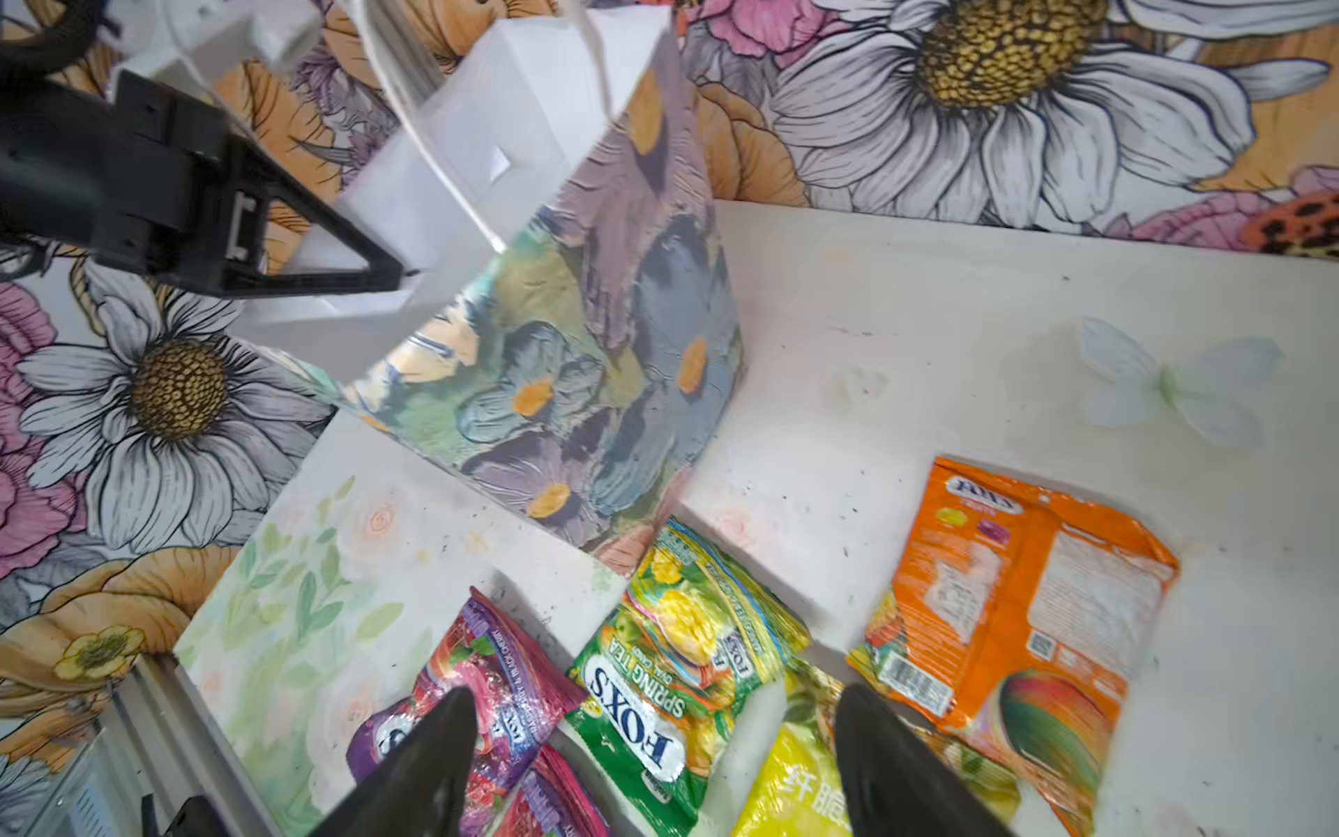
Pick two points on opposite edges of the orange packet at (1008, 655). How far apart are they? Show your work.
True size ~ 15.8 cm
Edge pixels: (969, 745), (1079, 499)
Apparent size = sqrt((1079 - 969)**2 + (745 - 499)**2) = 269 px
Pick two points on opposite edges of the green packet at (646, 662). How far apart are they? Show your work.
True size ~ 11.1 cm
Edge pixels: (597, 630), (735, 722)
Apparent size = sqrt((735 - 597)**2 + (722 - 630)**2) = 166 px
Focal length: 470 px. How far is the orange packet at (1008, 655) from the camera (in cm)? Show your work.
Distance from the camera = focal length * true size / apparent size = 470 * 15.8 / 269 = 27.6 cm
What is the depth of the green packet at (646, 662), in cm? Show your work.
Distance from the camera = focal length * true size / apparent size = 470 * 11.1 / 166 = 31.4 cm
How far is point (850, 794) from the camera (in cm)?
8.9
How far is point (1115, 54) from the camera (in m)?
0.294
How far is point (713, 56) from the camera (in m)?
0.412
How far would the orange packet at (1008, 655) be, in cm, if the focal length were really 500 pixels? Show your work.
Distance from the camera = focal length * true size / apparent size = 500 * 15.8 / 269 = 29.4 cm
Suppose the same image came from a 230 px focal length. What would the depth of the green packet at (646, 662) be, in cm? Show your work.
Distance from the camera = focal length * true size / apparent size = 230 * 11.1 / 166 = 15.4 cm
